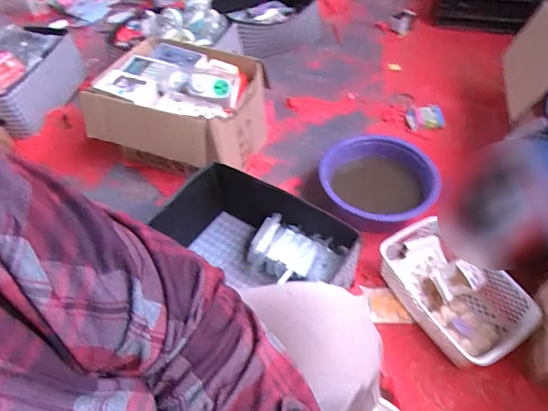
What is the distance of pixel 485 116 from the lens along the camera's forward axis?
4.609ft

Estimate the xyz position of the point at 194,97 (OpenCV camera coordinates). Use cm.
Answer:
(-20.4, -27.9, 100.7)

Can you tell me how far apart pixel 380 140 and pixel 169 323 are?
923 millimetres

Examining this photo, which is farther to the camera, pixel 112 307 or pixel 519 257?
pixel 519 257

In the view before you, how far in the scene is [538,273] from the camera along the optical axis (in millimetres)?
802

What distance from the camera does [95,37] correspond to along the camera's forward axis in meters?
1.918

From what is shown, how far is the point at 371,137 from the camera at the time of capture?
1.075 metres

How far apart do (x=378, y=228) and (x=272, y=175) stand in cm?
40.4

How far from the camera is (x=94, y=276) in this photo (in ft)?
0.711

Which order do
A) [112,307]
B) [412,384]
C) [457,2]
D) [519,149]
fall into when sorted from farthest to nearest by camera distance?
[457,2]
[519,149]
[412,384]
[112,307]

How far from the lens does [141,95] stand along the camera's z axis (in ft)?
3.395

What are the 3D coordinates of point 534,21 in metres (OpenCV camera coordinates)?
(0.741, -0.524, 1.088)

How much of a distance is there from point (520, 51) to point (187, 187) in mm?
1090

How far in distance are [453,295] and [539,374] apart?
0.203 metres

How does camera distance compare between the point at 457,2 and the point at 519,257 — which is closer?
the point at 519,257

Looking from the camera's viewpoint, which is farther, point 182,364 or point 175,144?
point 175,144

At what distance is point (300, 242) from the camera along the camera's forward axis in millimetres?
885

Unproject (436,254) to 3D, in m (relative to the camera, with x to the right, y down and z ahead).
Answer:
(0.375, 0.113, 0.887)

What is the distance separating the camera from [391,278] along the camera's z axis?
87.8 centimetres

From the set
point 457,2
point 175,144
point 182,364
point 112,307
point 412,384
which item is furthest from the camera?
point 457,2

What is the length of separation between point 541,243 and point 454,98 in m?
0.817

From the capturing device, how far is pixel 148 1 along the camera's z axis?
1.962 metres

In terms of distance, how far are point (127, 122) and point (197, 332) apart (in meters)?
0.857
